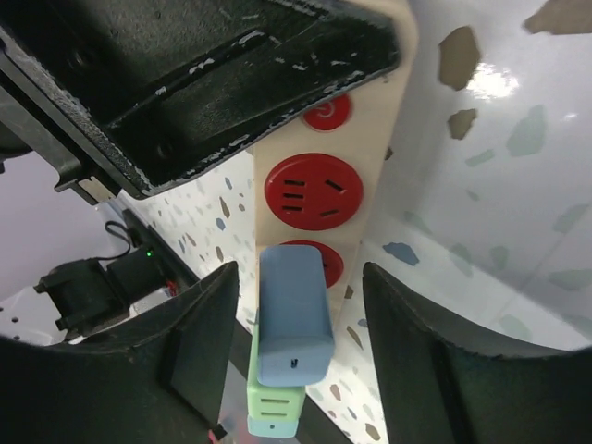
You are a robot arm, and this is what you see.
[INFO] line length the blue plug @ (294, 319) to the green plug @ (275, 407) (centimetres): 5.9
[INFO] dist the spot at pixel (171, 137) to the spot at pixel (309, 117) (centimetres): 4.2
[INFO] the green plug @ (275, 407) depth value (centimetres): 16.4
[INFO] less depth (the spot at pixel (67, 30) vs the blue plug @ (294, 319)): spot at pixel (67, 30)
